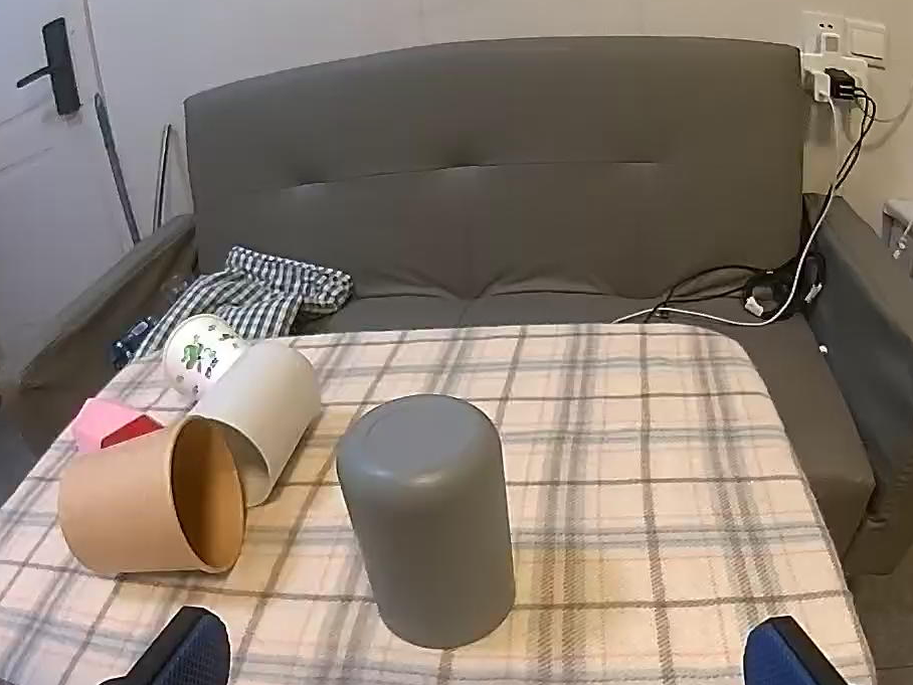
(1) If the arm must stay on the far side of the brown paper cup at (157,503) from the light grey cup at (419,462), which side of the brown paper cup at (157,503) should it be on, right or left?
A. left B. right
Solution: A
(2) In a mirrored, selfie-style preview of this shot, which way from the light grey cup at (419,462) is the brown paper cup at (157,503): left or right?
A. left B. right
Solution: B
